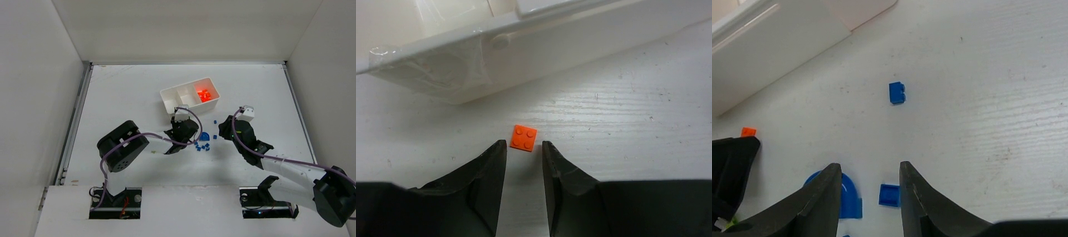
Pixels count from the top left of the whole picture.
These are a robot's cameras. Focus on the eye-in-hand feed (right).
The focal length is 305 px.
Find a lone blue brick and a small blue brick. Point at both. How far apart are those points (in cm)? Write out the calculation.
Lone blue brick: pixel (896, 93), depth ≈ 24.4 cm
Small blue brick: pixel (888, 195), depth ≈ 23.0 cm
Gap across the image ≈ 7.9 cm
Depth gap = 24.4 − 23.0 = 1.4 cm
Total distance = √(gap across the image² + depth gap²) = √(7.9² + 1.4²) = 8.0 cm
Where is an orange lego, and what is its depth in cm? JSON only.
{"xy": [750, 131], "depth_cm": 30.2}
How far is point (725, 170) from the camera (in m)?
0.249
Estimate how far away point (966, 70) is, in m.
0.232
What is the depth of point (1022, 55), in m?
0.219
